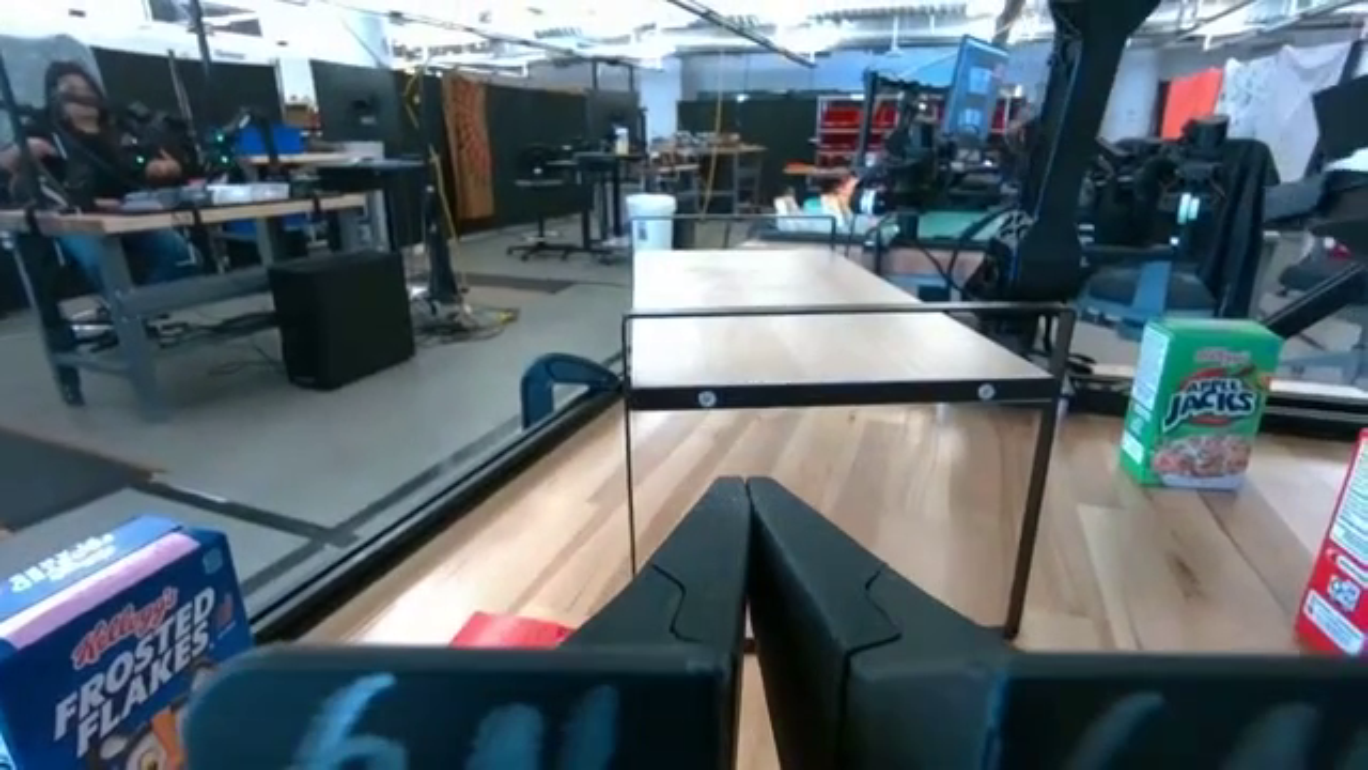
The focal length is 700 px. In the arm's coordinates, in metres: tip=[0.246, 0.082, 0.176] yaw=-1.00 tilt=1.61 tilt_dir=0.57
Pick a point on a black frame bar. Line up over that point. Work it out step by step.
Black frame bar: at (1037, 392)
Spot straight below the gripper: below the picture
Error right in the picture ≈ 0.148 m
Error up in the picture ≈ 0.203 m
Picture right, in the arm's axes = (cos(yaw), sin(yaw)) = (cos(-1.00), sin(-1.00)) = (0.540, -0.841)
Picture up, in the arm's axes = (-sin(yaw), cos(yaw)) = (0.841, 0.540)
Move = error right × picture right + error up × picture up = 0.148 × (0.540, -0.841) + 0.203 × (0.841, 0.540) = (0.251, -0.015) m
New position = tip + move = (0.246, 0.082) + (0.251, -0.015) = (0.497, 0.067) m
Length of the move = √(0.251² + (-0.015)²) = 0.251 m
Lined up already (within 0.02 m)? 0.251 ≥ 0.02, so no
